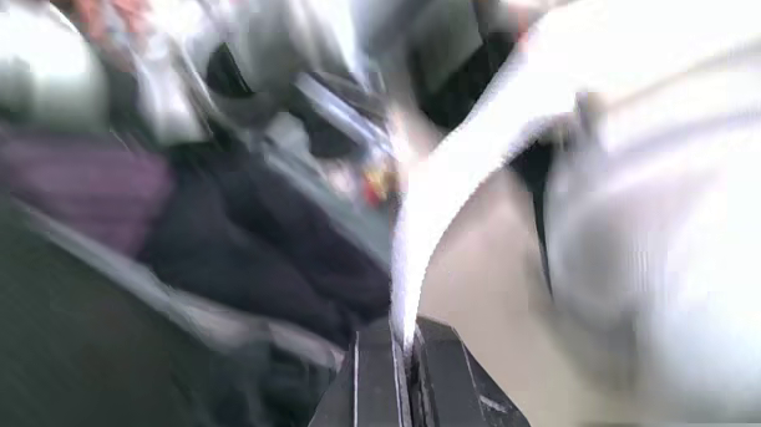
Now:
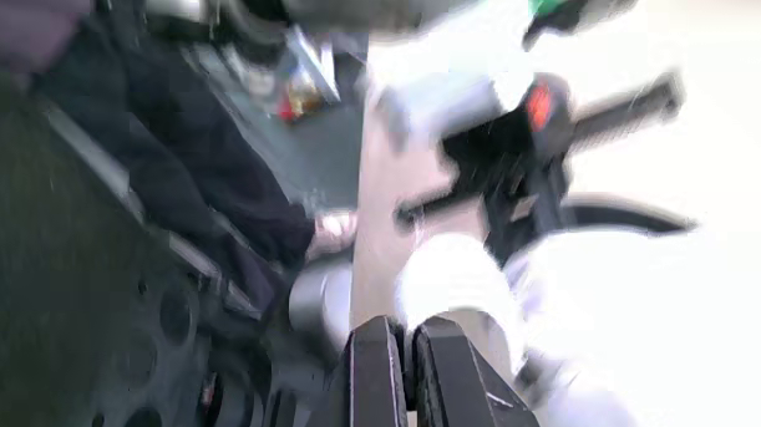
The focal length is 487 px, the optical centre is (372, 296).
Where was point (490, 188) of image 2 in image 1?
moved
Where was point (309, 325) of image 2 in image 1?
hidden
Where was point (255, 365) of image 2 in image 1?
out of view
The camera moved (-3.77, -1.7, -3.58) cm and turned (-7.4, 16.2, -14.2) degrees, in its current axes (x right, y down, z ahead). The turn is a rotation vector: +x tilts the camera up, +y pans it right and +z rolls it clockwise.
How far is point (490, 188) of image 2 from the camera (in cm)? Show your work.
Match in image 1: it moved, so can't triangulate
Estimated depth ~ 19.4 cm
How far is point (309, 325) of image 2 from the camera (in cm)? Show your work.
Match in image 1: hidden, so can't triangulate
Estimated depth ~ 43.1 cm
